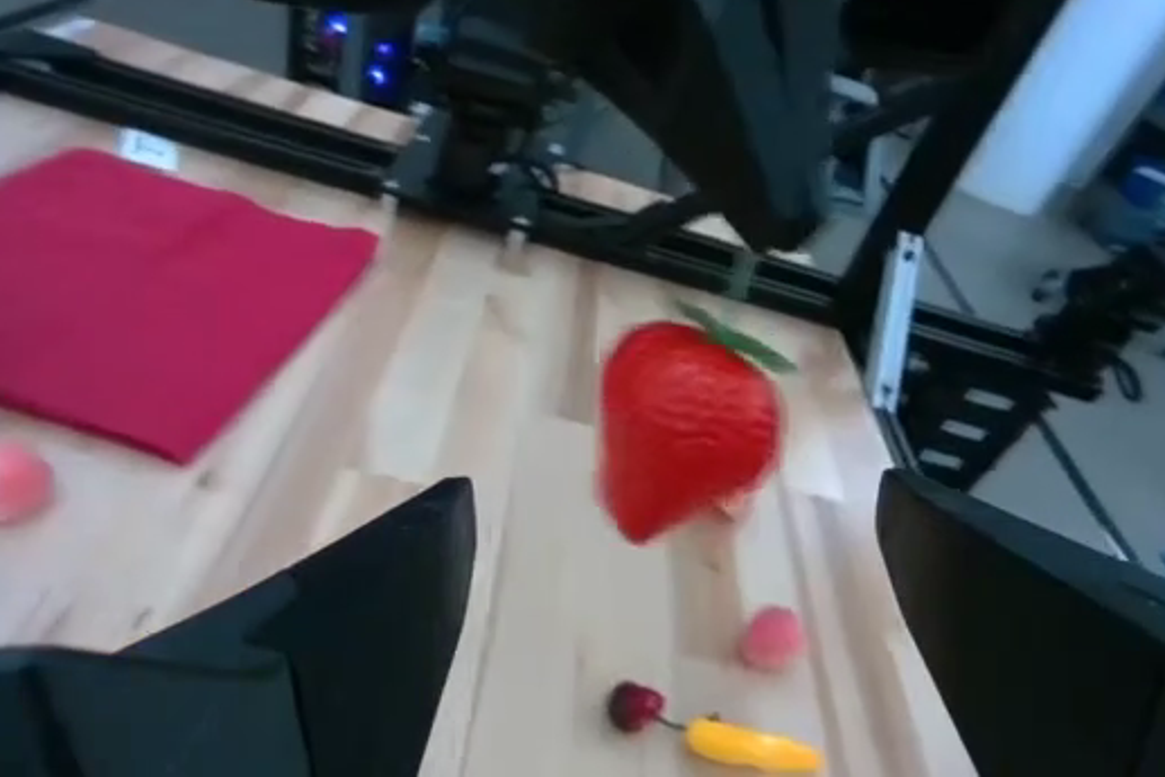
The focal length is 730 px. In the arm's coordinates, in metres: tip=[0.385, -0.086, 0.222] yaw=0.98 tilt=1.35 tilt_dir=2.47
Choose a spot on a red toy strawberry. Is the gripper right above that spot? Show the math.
Red toy strawberry: at (683, 426)
Where the gripper would land: (666, 520)
Offset right in the image ≈ -0.001 m
Offset up in the image ≈ 0.009 m
Image right, in the arm's axes = (cos(yaw), sin(yaw)) = (cos(0.98), sin(0.98)) = (0.557, 0.830)
Image up, in the arm's axes = (-sin(yaw), cos(yaw)) = (-0.830, 0.557)
Move = offset right × image right + offset up × image up = -0.001 × (0.557, 0.830) + 0.009 × (-0.830, 0.557) = (-0.008, 0.004) m
New position = tip + move = (0.385, -0.086) + (-0.008, 0.004) = (0.377, -0.082) m
Length of the move = √((-0.008)² + 0.004²) = 0.009 m
Lined up (within 0.02 m)? 0.009 < 0.02, so yes
